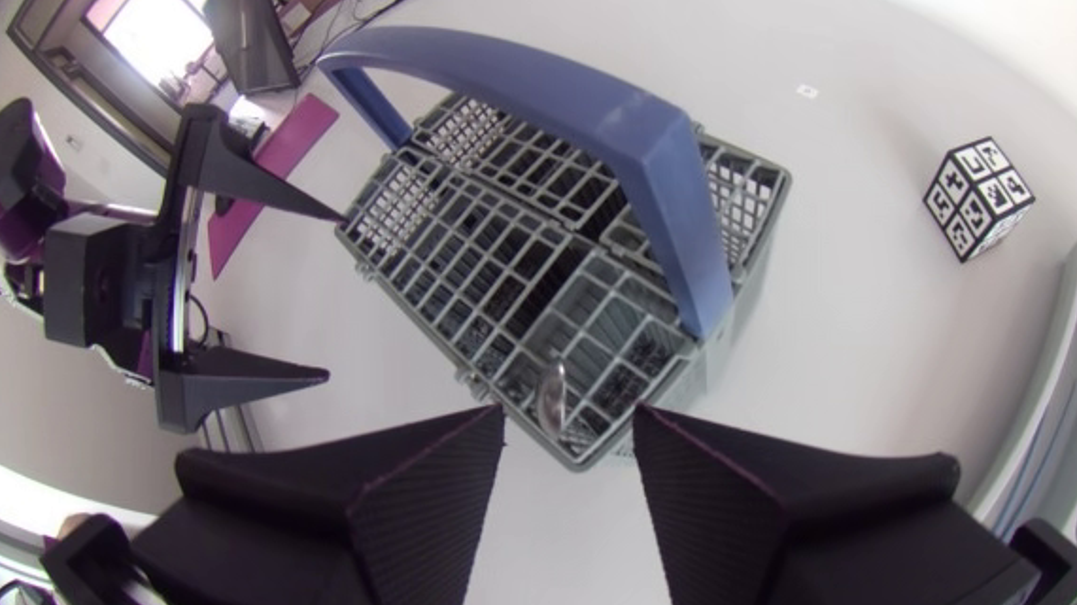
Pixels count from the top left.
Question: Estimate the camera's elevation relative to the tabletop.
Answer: about 26.6 cm

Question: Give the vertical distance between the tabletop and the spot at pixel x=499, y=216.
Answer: about 12.1 cm

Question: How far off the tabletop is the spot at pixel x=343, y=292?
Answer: about 0.0 cm

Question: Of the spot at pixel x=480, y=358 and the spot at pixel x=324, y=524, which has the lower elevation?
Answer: the spot at pixel x=480, y=358

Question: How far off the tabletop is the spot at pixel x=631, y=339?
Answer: about 12.3 cm

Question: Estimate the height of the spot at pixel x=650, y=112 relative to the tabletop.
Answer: about 20.8 cm

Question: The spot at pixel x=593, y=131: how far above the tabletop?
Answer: about 20.9 cm

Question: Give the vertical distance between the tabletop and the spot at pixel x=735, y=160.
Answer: about 12.0 cm

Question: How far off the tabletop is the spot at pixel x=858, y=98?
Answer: about 0.0 cm

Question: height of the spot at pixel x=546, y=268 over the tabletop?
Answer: about 12.3 cm

